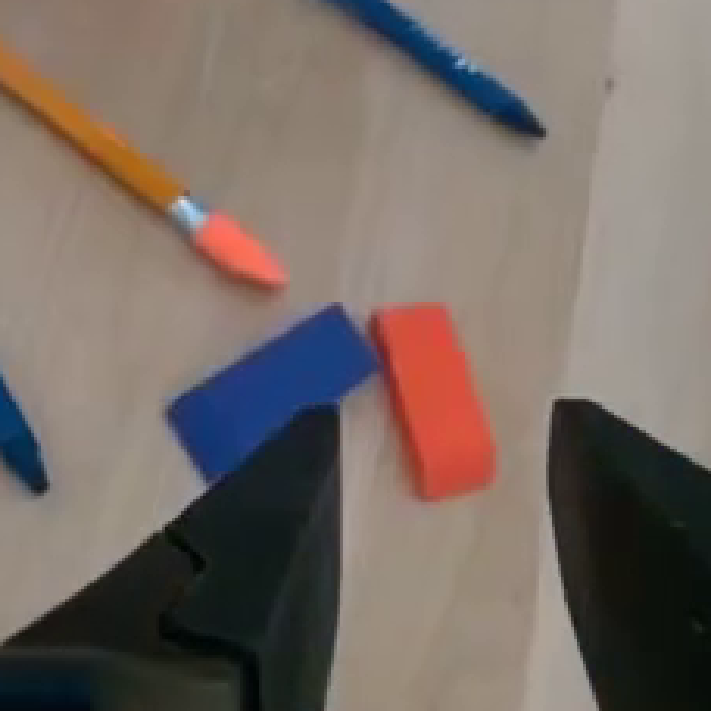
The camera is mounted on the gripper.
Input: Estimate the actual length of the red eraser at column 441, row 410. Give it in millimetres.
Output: 47
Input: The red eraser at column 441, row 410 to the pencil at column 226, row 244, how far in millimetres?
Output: 66
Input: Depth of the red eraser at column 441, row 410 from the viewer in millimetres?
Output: 246
